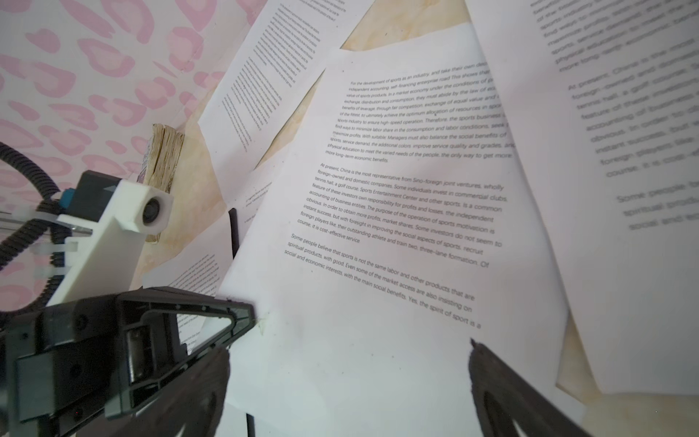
Q1. Is pixel <275, 140> further away from the camera than pixel <586, 287>? Answer yes or no.
A1. Yes.

Q2. Is pixel <623, 397> further away from the camera than pixel <203, 168>? Answer yes or no.
A2. No.

Q3. Is pixel <390, 27> further away from the camera than pixel <616, 90>? Answer yes or no.
A3. Yes.

Q4. depth from camera for pixel <462, 241>
Tell me briefly.
A4. 152 millimetres or so.

Q5. Now find how far pixel <616, 90> is from pixel <586, 287>. Tell me briefly.
A5. Roughly 96 millimetres.

